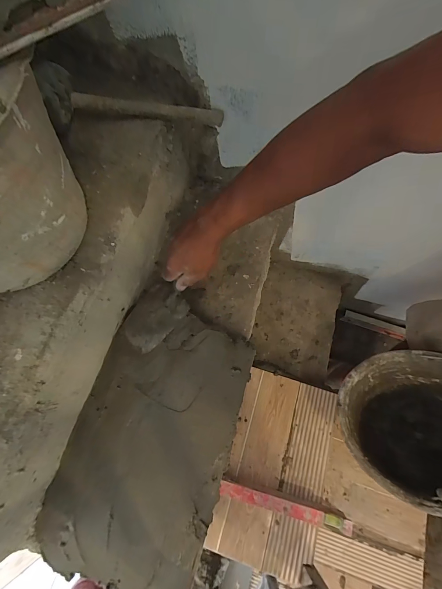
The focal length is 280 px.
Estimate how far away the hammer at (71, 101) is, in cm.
43.4
